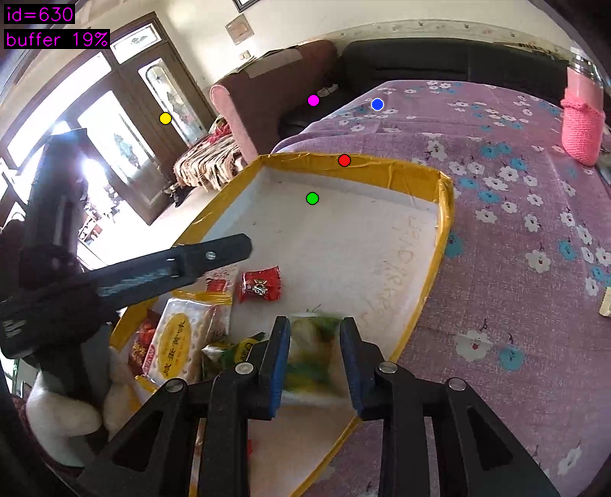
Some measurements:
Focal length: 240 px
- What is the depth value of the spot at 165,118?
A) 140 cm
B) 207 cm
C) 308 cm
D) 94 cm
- B) 207 cm
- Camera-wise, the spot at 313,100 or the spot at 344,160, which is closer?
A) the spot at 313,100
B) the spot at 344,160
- B) the spot at 344,160
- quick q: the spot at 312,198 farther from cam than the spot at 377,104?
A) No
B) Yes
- A) No
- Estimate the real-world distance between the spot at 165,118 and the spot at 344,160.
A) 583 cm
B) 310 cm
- B) 310 cm
